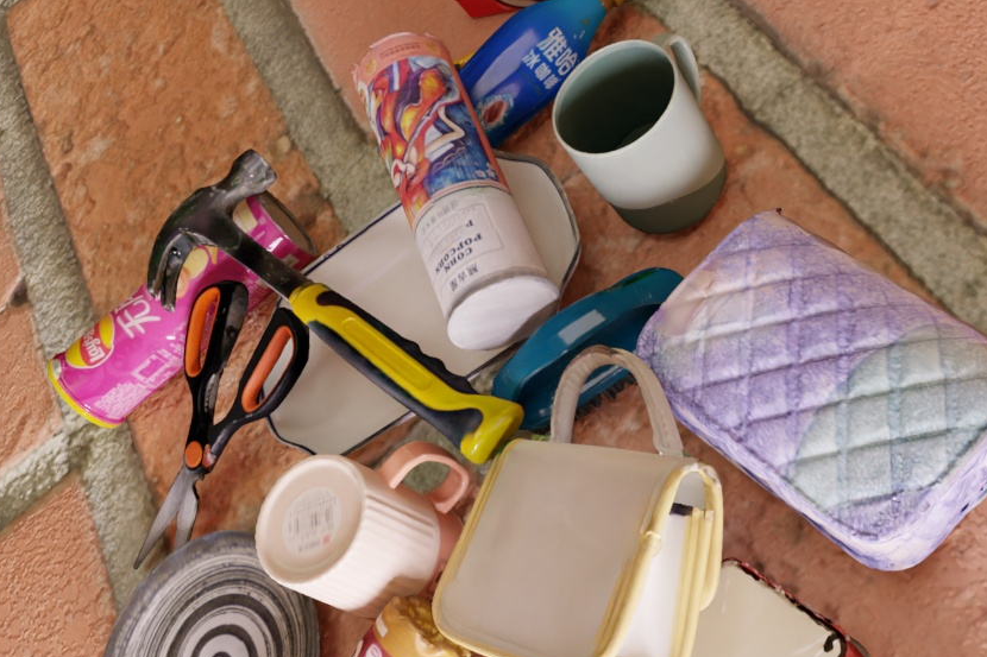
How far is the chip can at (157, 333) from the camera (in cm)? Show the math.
Edge pixels: (66, 404), (294, 217)
Actual size across the line of sight ≈ 22.6 cm
Size in the image = √((294 - 66)² + (404 - 217)²) = 295 px
Focal length ≈ 1090 px
Distance from the camera = focal length × actual size / size in the image = 1090 × 22.6 / 295 = 83.5 cm
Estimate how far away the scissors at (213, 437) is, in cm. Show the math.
Edge pixels: (235, 282), (175, 548)
Actual size across the line of sight ≈ 19.4 cm
Size in the image = √((235 - 175)² + (548 - 282)²) = 273 px
Distance from the camera = focal length × actual size / size in the image = 1090 × 19.4 / 273 = 77.5 cm
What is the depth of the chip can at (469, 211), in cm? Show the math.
Edge pixels: (399, 32), (515, 342)
Actual size across the line of sight ≈ 21.1 cm
Size in the image = √((515 - 399)² + (342 - 32)²) = 331 px
Distance from the camera = focal length × actual size / size in the image = 1090 × 21.1 / 331 = 69.5 cm
